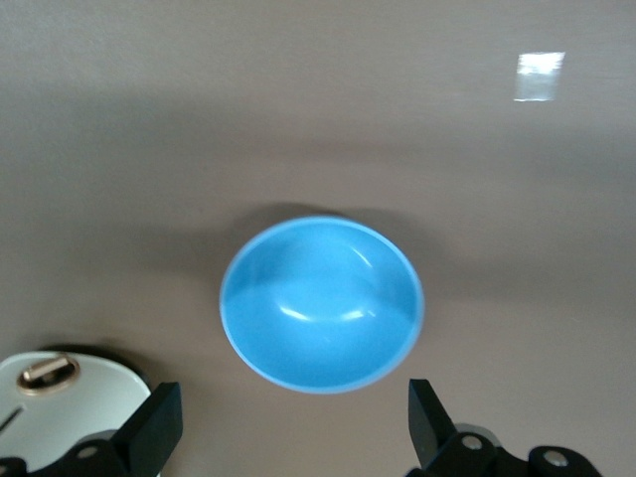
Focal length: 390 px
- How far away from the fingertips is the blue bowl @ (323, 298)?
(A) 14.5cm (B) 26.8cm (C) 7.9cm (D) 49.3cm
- A
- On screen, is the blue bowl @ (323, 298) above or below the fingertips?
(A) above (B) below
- A
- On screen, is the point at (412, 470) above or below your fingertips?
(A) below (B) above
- A
